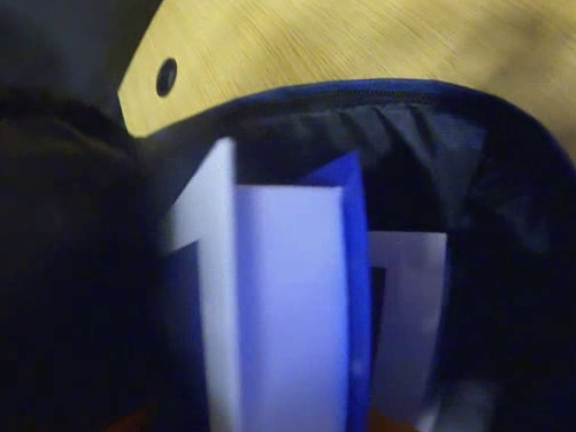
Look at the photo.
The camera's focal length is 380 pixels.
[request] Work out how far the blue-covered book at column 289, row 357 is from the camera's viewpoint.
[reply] About 7 centimeters.
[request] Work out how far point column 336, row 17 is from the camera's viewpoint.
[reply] About 22 centimeters.
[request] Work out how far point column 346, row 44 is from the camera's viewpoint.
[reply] About 22 centimeters.
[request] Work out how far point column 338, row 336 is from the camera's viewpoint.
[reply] About 7 centimeters.
